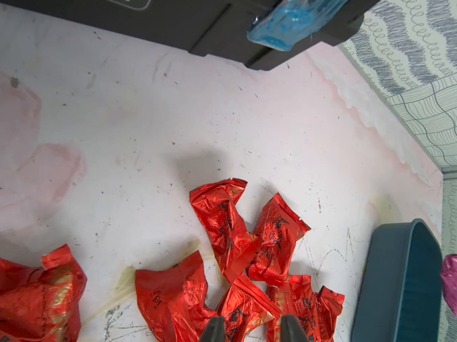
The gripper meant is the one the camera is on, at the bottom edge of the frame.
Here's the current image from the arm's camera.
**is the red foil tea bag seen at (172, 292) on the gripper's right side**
no

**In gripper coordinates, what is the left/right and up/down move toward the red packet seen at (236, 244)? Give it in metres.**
left 0.015 meters / down 0.058 meters

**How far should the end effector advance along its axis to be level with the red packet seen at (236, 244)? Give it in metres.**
0.124 meters

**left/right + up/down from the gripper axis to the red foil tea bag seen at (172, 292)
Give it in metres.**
left 0.060 meters / down 0.055 meters

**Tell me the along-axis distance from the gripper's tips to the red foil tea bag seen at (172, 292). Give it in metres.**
0.067 meters

